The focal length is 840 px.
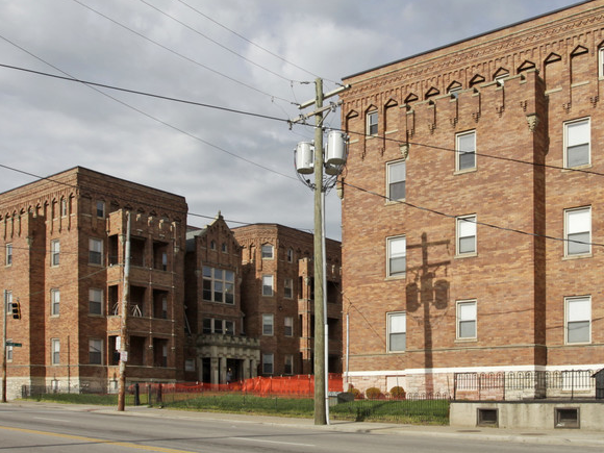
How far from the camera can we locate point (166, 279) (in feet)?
193

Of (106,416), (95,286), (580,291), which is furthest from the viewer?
(95,286)

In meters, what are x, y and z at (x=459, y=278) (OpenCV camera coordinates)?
(6.40, 2.11, 33.52)

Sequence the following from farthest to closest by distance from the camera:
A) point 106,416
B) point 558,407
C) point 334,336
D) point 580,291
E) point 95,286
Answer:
point 334,336 → point 95,286 → point 106,416 → point 580,291 → point 558,407

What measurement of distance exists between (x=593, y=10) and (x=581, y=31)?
864 mm

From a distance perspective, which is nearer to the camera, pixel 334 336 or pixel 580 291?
pixel 580 291

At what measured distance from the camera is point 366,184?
37327 millimetres

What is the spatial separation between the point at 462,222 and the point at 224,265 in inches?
1390

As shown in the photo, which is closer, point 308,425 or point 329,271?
point 308,425

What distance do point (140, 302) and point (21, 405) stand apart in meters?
12.2

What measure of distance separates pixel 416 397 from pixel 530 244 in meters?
8.15

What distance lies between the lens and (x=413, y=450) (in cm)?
1778

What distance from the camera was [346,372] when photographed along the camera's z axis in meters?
37.1

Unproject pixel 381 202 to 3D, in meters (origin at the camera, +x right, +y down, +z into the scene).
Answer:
(3.52, -1.06, 36.63)

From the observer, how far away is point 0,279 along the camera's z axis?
6231 centimetres

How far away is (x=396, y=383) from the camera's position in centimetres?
3516

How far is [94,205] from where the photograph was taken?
57.5 m

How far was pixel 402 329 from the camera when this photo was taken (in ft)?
116

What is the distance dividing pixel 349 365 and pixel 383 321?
105 inches

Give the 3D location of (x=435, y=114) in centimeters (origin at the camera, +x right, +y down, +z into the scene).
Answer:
(566, -475, 3488)

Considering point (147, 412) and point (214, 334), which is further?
point (214, 334)

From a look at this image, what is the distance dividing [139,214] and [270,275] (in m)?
14.6

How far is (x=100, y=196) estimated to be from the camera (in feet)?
190
